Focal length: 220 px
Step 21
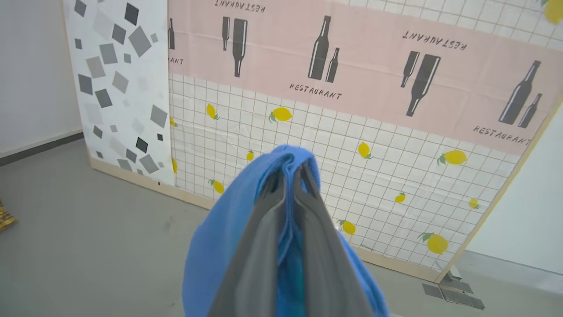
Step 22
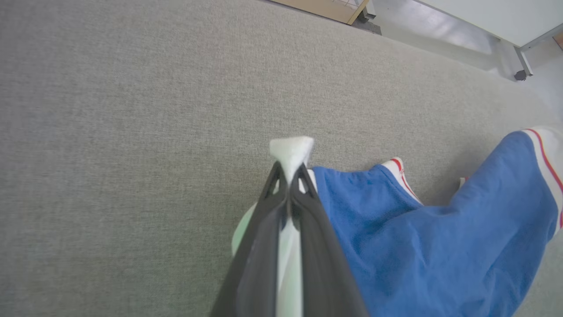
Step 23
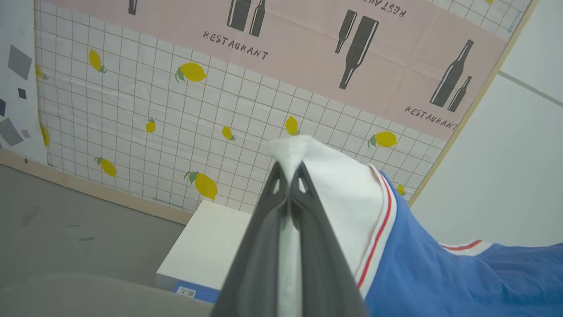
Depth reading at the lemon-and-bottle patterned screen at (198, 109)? 633 millimetres
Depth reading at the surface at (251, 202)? 752 millimetres
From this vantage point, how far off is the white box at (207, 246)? 600 millimetres
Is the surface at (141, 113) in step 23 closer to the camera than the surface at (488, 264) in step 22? no
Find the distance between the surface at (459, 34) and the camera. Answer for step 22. 1088 millimetres
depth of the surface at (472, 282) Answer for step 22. 166 millimetres
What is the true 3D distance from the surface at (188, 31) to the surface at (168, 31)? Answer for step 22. 17 millimetres
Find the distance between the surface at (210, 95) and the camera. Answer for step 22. 178 millimetres
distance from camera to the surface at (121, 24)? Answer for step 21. 793 millimetres
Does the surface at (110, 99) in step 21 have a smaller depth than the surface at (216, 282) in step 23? no
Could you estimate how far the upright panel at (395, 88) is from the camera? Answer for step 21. 655 millimetres
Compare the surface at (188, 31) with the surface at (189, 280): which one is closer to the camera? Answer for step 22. the surface at (189, 280)
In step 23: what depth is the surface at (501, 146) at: 831 millimetres
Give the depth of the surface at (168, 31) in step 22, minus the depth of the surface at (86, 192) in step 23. -584 millimetres
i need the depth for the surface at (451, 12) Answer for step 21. 553 millimetres
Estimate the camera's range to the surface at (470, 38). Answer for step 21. 564 millimetres
